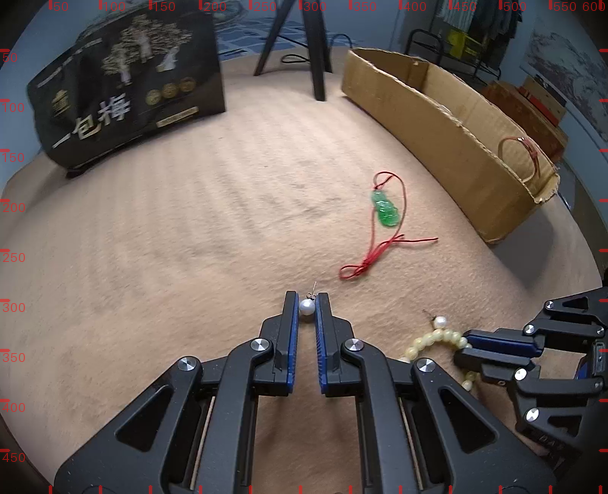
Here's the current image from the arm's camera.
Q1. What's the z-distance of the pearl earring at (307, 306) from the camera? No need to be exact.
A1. 0.12 meters

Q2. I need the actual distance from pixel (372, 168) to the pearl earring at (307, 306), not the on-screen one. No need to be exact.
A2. 0.13 meters

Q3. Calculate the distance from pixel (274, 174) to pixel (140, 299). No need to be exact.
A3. 0.13 meters

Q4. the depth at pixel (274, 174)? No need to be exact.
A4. 0.17 meters

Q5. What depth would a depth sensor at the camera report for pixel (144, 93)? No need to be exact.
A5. 0.16 meters

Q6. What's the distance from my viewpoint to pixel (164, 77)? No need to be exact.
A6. 0.16 meters

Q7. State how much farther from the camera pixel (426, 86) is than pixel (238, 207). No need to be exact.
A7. 0.12 meters

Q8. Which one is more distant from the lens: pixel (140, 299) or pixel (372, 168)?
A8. pixel (372, 168)

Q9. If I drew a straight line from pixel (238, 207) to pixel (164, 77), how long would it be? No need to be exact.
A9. 0.17 meters

